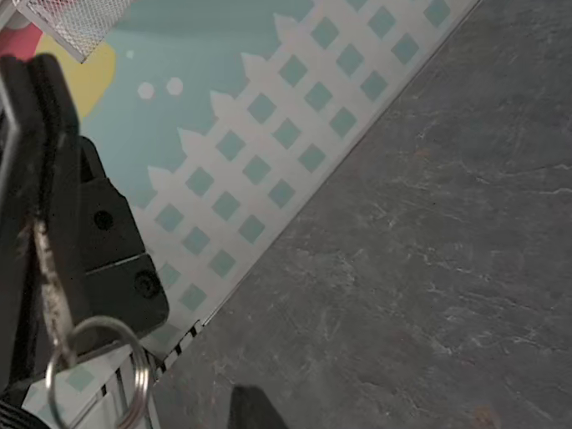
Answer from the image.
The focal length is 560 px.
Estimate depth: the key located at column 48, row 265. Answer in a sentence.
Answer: In this image, the depth of the key located at column 48, row 265 is roughly 10.3cm.
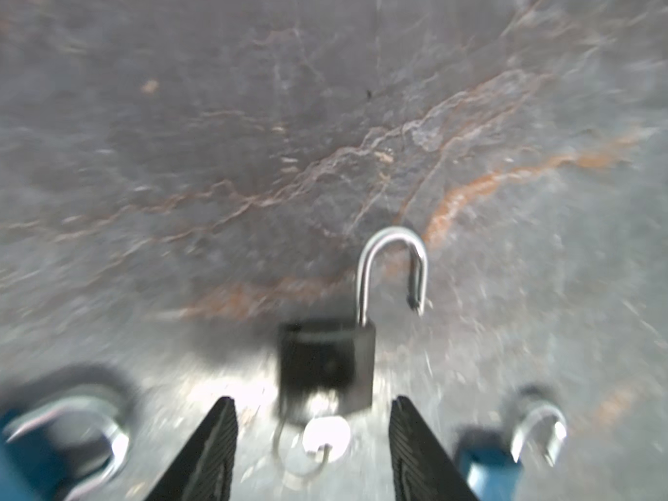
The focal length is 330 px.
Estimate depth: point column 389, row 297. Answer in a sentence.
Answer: In this image, the depth of point column 389, row 297 is roughly 11.8cm.
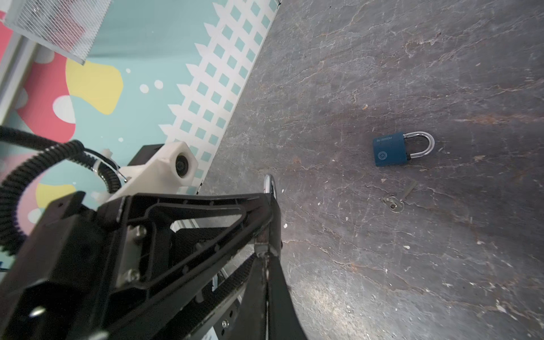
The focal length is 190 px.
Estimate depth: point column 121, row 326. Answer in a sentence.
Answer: In this image, the depth of point column 121, row 326 is roughly 6.9cm.
